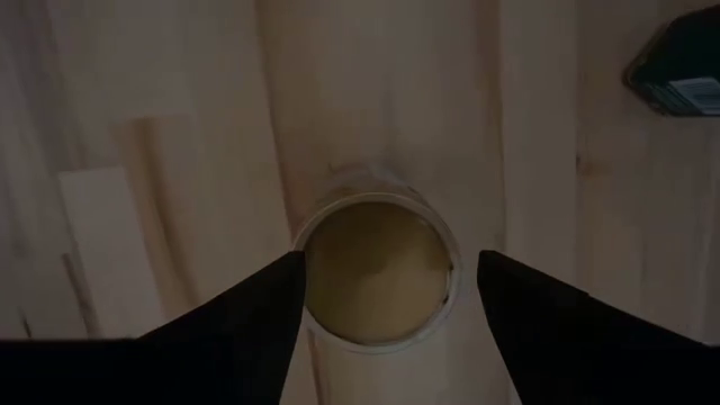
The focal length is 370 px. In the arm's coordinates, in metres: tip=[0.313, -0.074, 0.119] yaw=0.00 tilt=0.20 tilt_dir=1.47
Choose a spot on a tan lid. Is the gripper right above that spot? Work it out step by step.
Tan lid: at (377, 276)
Where the gripper would land: (391, 256)
Gap right in the image ≈ -0.005 m
Gap up in the image ≈ -0.007 m
Image right, in the arm's axes = (cos(yaw), sin(yaw)) = (cos(0.00), sin(0.00)) = (1.000, 0.000)
Image up, in the arm's axes = (-sin(yaw), cos(yaw)) = (0.000, 1.000)
Move = gap right * image right + gap up * image up = -0.005 * (1.000, 0.000) + (-0.007) * (0.000, 1.000) = (-0.005, -0.007) m
Target = tip + move = (0.313, -0.074) + (-0.005, -0.007) = (0.308, -0.081) m
Length of the move = sqrt((-0.005)^2 + (-0.007)^2) = 0.009 m
Lined up (within 0.02 m)? 0.009 < 0.02, so yes
